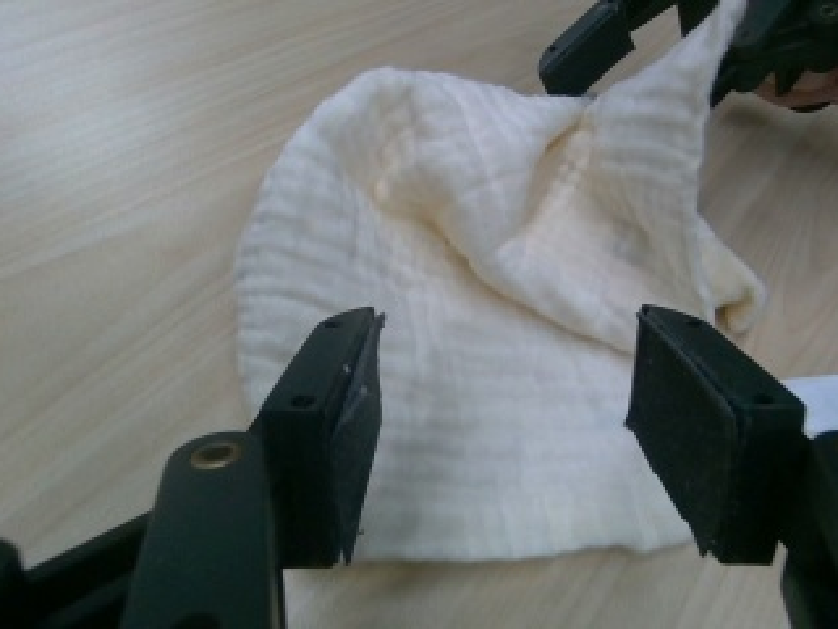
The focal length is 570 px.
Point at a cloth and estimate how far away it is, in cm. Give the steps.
Location: (477, 208)
Endpoints: (240, 308), (750, 270)
Apparent size = sqrt((750 - 240)**2 + (308 - 270)**2) = 511 px
Real size ~ 17.8 cm
Depth = focal length * real size / apparent size = 570 * 17.8 / 511 = 19.9 cm
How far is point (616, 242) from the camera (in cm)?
20.5
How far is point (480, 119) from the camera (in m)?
0.19
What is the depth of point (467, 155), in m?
0.19
